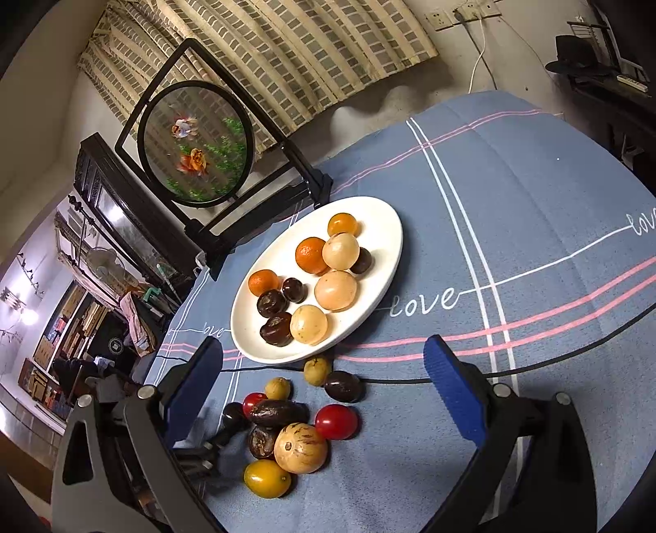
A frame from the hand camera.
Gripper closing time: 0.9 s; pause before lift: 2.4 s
Depth-wise, which is further back, pixel (129, 324) or the checked curtain located at (287, 53)? -> Pixel (129, 324)
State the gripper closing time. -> 0.9 s
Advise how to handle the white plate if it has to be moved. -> Keep it level so nothing rolls off.
Camera distance of the round painted screen located at (197, 142)? No need to be exact. -> 43 centimetres
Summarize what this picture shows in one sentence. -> A gripper with dark jaws and blue pads reaches toward a table where fruit-like items sit on a white oval plate and beside it on a blue cloth.
Camera distance of the blue tablecloth located at (513, 213)? No need to be exact. -> 19 centimetres
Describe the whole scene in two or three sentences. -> A table covered with a blue cloth holds a white oval plate of round, fruit-like items, with more of them grouped next to the plate. A dark stand with a round, flower-decorated panel is behind the plate, near a patterned curtain. Shelves and other furnishings are visible in the room to the left, and gripper jaws with blue pads frame the bottom.
